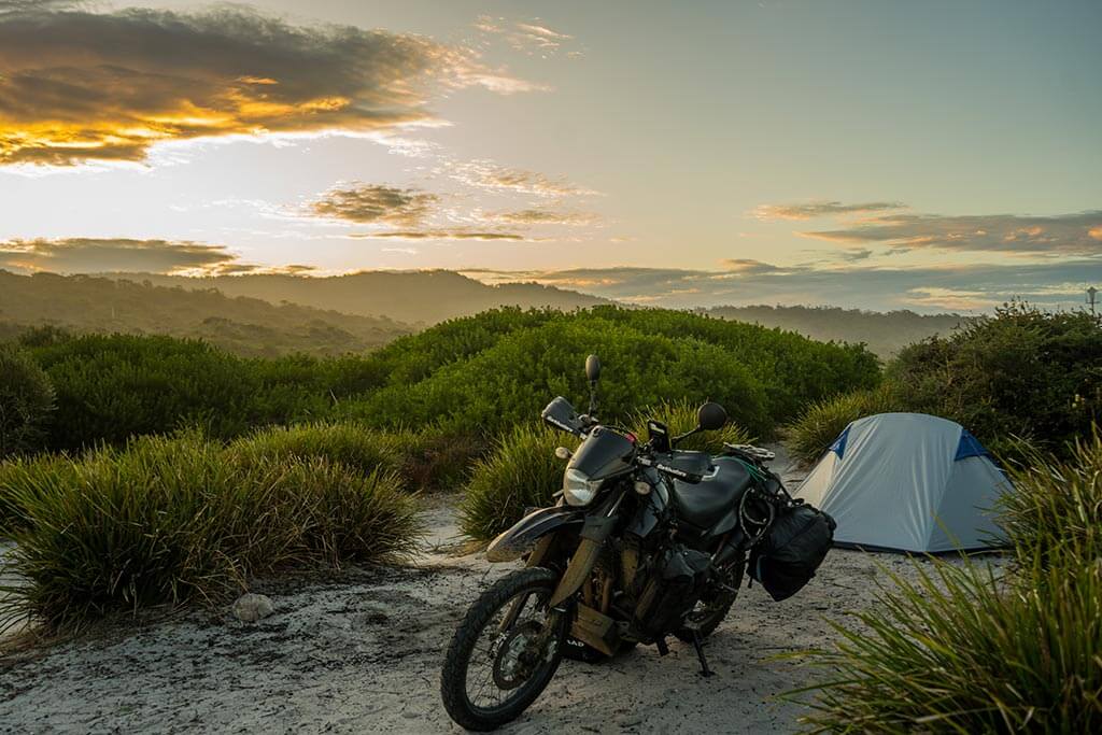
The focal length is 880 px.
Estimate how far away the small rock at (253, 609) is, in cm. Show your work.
Edge pixels: (232, 607), (275, 607)
Real span ≈ 32.3 cm
Span in pixels = 275 - 232 = 43 px
Depth = focal length * real span / span in pixels = 880 * 32.3 / 43 = 661.0 cm
